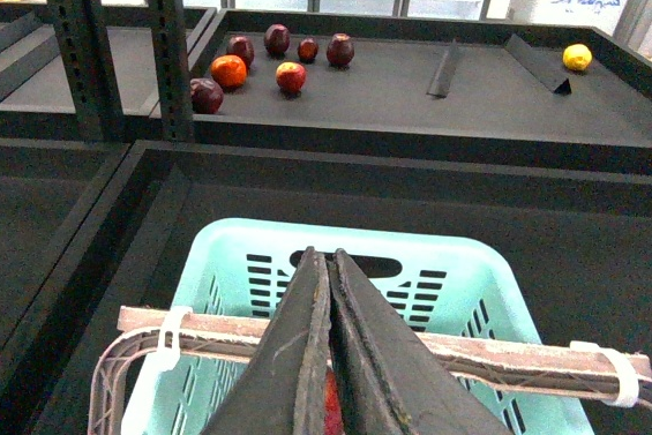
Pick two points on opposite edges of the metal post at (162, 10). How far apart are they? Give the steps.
Actual span ≈ 4.8 cm
Edges: (150, 12), (182, 9)
Span in the image = √((182 − 150)² + (12 − 9)²) = 32 px
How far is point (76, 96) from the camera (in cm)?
78.3
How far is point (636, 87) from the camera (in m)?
1.20
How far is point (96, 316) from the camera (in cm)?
56.2
